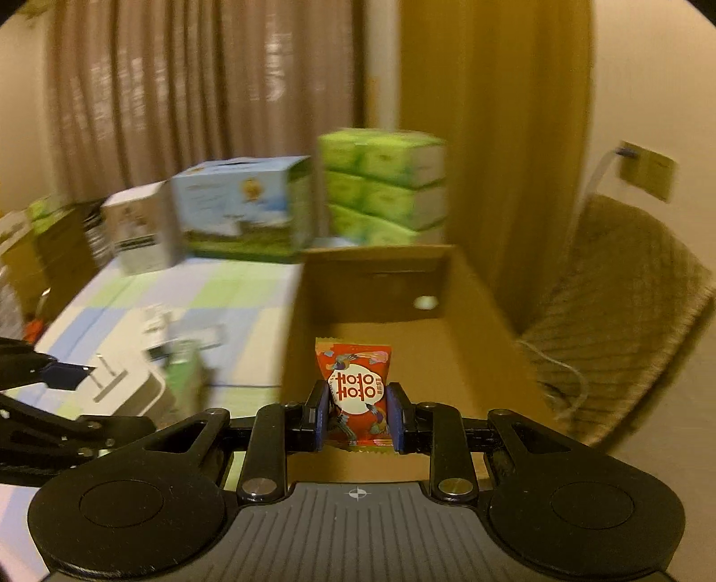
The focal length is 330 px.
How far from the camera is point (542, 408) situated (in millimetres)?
230

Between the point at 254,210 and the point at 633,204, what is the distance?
81.5cm

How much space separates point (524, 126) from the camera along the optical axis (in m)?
0.626

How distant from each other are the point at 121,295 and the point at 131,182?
1.177 m

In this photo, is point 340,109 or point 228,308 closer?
point 228,308

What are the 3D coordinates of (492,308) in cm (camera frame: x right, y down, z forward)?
(14.1, -0.2, 33.3)

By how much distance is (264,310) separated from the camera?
0.558 meters

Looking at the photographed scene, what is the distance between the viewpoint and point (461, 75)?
561 mm

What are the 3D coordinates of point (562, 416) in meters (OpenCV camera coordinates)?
(0.494, 0.257, 0.671)

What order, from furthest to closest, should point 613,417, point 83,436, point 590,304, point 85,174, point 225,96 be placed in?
point 85,174
point 225,96
point 590,304
point 613,417
point 83,436

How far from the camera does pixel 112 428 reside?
14.2cm

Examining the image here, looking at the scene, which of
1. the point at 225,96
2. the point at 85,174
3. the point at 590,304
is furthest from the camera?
the point at 85,174

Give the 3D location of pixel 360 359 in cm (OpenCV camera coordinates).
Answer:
(0.1, 2.3, 15.2)

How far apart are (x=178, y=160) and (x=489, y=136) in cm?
140.1

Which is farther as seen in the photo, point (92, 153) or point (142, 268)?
point (92, 153)

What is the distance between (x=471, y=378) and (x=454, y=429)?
348 mm

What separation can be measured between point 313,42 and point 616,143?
1.272 m

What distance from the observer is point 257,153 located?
4.585 ft

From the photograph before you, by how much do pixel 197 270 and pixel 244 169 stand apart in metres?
0.246

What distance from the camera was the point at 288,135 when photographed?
1.318 meters

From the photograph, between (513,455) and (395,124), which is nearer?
(513,455)

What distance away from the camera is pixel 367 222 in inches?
27.15

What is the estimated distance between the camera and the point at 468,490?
5.6cm
